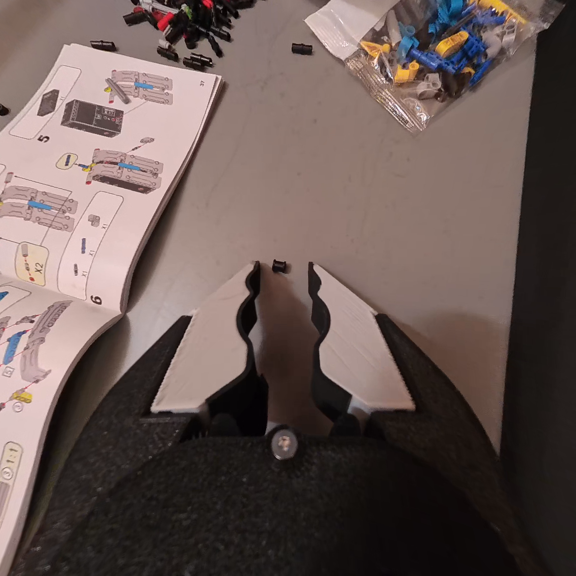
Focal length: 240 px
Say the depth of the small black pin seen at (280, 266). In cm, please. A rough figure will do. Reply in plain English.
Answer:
Roughly 15 cm from the viewpoint.
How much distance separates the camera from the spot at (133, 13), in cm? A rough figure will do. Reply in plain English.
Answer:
Depth: 19 cm.
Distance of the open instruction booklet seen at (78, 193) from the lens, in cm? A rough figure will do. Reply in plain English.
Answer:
Maybe 15 cm.
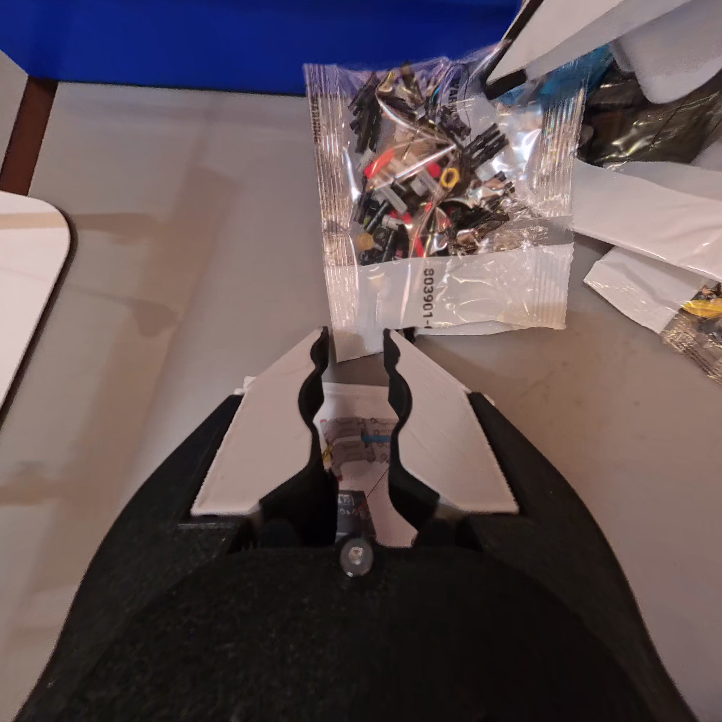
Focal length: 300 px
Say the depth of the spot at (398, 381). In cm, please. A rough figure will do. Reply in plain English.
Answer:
Roughly 10 cm from the viewpoint.
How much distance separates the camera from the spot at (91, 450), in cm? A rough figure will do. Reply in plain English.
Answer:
Depth: 15 cm.
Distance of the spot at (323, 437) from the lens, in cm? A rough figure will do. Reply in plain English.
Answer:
Maybe 15 cm.
